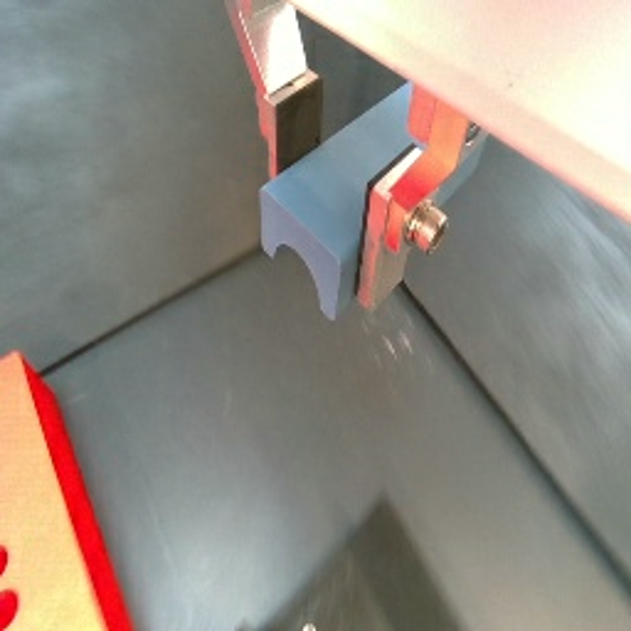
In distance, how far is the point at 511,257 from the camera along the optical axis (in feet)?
0.998

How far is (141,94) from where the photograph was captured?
1.005ft

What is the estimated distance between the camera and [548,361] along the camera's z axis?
286mm

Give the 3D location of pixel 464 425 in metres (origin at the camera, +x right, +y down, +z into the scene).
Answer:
(0.124, 0.064, 0.306)

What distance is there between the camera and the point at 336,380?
1.042ft

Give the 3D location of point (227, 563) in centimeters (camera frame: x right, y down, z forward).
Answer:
(-5.4, 12.3, 25.6)

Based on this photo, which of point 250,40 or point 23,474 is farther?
point 23,474

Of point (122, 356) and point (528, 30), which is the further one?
point (122, 356)

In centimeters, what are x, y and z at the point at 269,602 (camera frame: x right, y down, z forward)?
(-2.5, 13.8, 24.7)

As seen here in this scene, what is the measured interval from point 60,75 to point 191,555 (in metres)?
0.276

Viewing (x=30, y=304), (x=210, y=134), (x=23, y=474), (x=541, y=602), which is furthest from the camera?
(x=210, y=134)

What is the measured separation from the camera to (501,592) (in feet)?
0.838

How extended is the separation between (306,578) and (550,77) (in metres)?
0.252

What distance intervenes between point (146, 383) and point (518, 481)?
294 millimetres

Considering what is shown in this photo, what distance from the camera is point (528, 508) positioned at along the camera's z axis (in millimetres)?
280

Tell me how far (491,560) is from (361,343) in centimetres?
15.3

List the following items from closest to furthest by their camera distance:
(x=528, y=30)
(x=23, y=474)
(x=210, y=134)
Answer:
(x=528, y=30) → (x=23, y=474) → (x=210, y=134)

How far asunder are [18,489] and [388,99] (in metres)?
0.257

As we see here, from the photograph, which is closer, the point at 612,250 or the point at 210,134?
the point at 612,250

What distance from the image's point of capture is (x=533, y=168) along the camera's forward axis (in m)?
0.299

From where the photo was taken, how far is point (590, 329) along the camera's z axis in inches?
10.77

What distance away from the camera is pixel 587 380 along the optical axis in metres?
0.272

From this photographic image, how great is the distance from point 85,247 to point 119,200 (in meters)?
0.038
